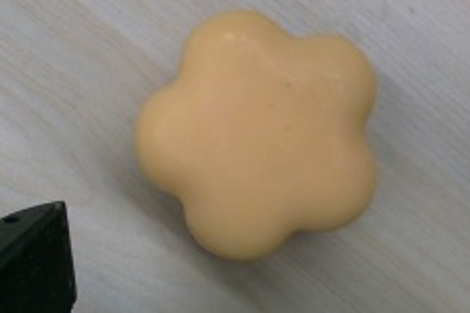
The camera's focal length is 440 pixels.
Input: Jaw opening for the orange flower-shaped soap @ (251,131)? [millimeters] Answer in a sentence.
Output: The orange flower-shaped soap @ (251,131) measures 56mm across.
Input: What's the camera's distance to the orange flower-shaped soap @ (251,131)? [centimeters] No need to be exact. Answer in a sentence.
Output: The z-distance from the camera to the orange flower-shaped soap @ (251,131) is 11cm.
